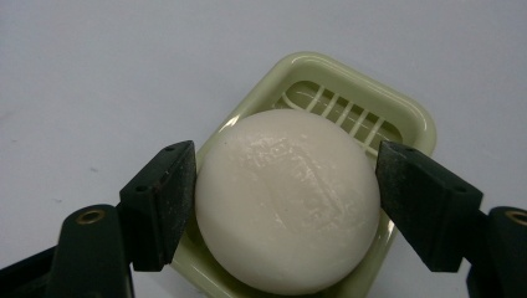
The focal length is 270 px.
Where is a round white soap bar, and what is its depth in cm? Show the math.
Location: (287, 189)
Edge pixels: (195, 201), (378, 201)
Size in pixels = 378 - 195 = 183 px
Actual size ≈ 5.5 cm
Distance = focal length · actual size / size in pixels = 270 · 5.5 / 183 = 8.1 cm
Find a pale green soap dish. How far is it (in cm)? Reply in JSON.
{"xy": [310, 83], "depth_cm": 14.9}
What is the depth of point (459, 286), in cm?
12.2
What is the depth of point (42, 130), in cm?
15.9
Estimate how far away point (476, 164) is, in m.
0.151
